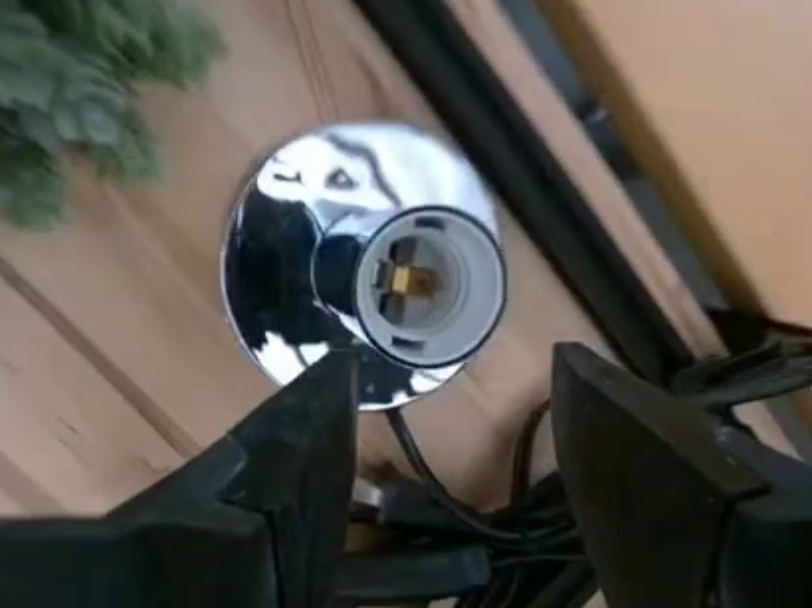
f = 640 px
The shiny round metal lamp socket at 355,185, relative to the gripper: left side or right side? left
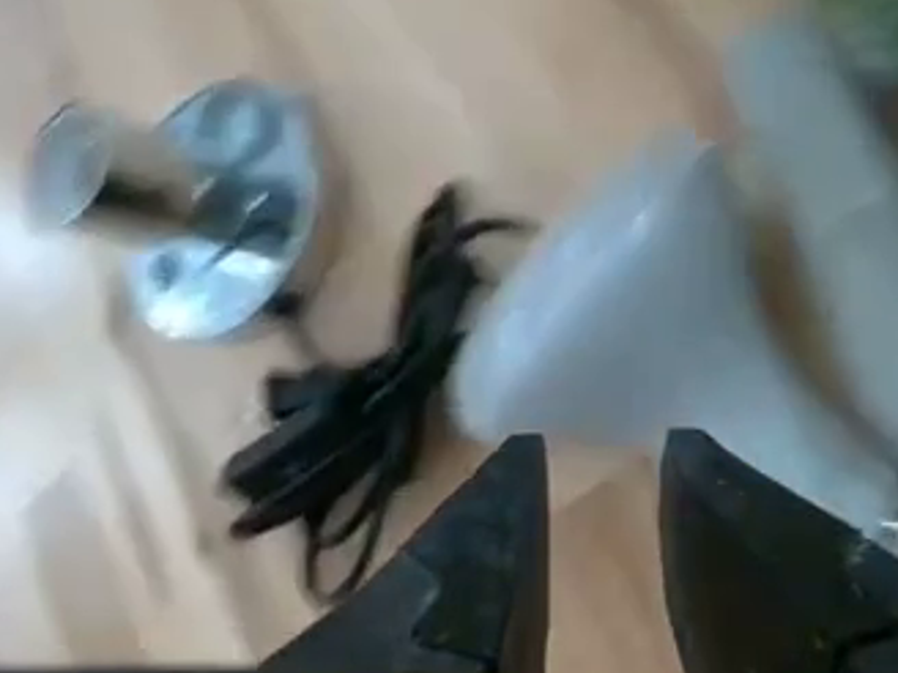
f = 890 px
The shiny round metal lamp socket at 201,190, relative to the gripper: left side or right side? left
